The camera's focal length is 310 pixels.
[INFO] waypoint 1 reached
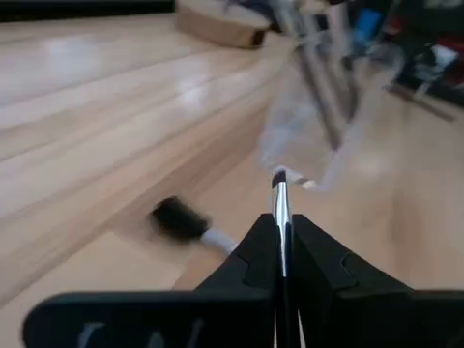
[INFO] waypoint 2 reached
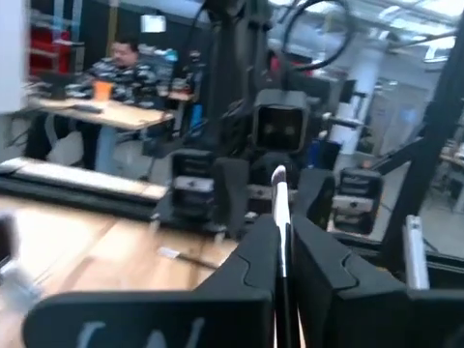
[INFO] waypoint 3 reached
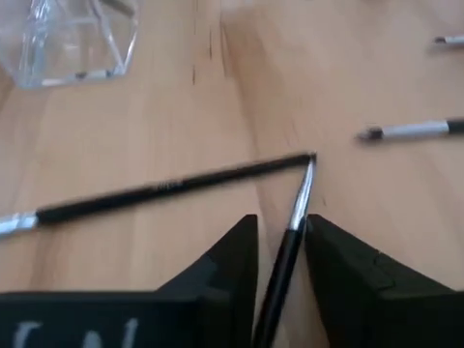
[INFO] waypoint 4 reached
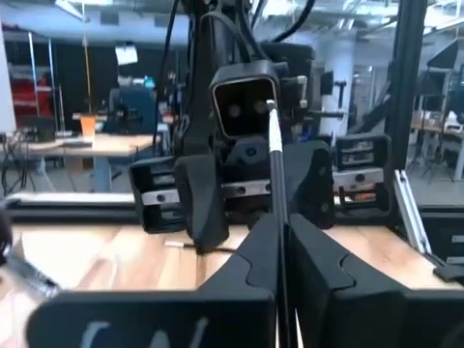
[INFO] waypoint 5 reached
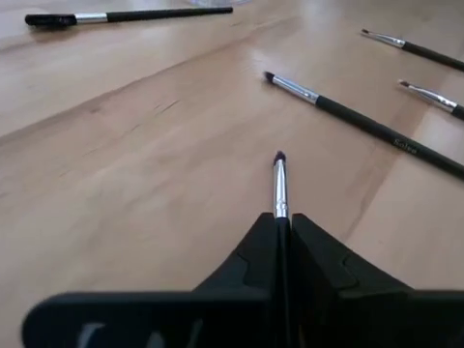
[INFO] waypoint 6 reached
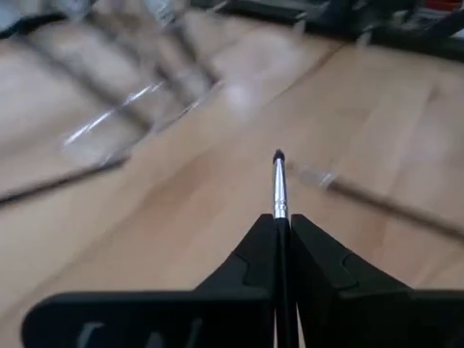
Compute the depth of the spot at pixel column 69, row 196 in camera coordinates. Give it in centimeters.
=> 21.1 centimeters
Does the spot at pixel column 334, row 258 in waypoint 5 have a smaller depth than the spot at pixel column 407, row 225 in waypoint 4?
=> yes
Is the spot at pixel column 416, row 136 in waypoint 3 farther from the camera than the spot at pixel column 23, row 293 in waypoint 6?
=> no
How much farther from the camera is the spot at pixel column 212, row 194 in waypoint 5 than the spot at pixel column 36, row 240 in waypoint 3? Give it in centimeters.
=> 2.4 centimeters
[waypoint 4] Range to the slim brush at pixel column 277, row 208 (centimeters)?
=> 10.6 centimeters
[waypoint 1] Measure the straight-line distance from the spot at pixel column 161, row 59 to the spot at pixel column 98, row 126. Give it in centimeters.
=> 15.1 centimeters
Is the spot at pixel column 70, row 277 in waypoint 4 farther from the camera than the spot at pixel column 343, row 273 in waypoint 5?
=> yes
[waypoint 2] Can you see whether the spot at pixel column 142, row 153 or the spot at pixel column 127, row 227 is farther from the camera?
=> the spot at pixel column 142, row 153
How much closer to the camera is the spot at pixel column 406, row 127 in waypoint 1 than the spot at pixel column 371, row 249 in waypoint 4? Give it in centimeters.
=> 11.8 centimeters
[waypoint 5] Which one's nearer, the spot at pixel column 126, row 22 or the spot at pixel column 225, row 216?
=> the spot at pixel column 225, row 216
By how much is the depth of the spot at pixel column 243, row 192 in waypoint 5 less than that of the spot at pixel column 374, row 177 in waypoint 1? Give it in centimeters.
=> 11.2 centimeters
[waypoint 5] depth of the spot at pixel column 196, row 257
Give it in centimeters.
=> 11.0 centimeters
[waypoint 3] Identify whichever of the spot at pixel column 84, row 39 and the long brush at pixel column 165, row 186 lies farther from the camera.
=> the spot at pixel column 84, row 39
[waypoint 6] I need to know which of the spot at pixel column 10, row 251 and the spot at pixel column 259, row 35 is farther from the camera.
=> the spot at pixel column 259, row 35
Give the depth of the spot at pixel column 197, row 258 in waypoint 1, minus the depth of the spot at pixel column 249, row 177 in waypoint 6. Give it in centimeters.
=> -7.9 centimeters
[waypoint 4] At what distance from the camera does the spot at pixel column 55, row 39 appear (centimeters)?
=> 389.5 centimeters
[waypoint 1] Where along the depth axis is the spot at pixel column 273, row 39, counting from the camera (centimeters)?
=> 53.5 centimeters
